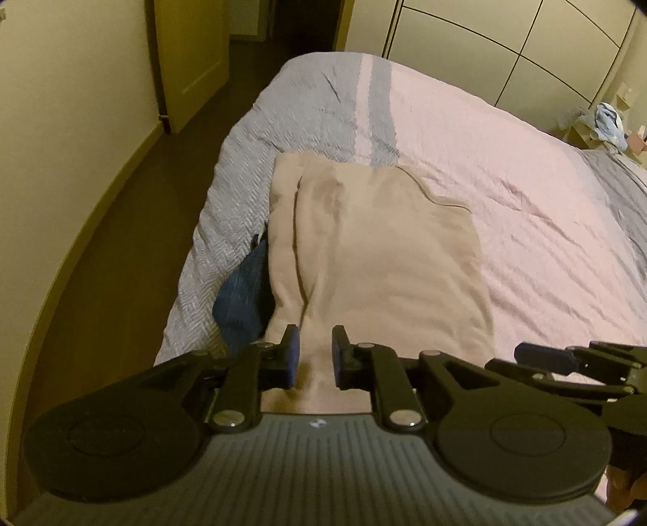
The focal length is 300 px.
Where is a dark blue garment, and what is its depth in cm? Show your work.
Pixel: (243, 295)
Endpoints: (226, 346), (267, 250)
Span in the image = √((267 − 226)² + (346 − 250)²) = 104 px
True span ≈ 8.6 cm
Distance = focal length × true span / span in the image = 300 × 8.6 / 104 = 24.8 cm
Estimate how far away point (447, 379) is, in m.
0.078
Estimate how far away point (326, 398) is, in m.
0.184
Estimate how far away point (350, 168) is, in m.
0.302
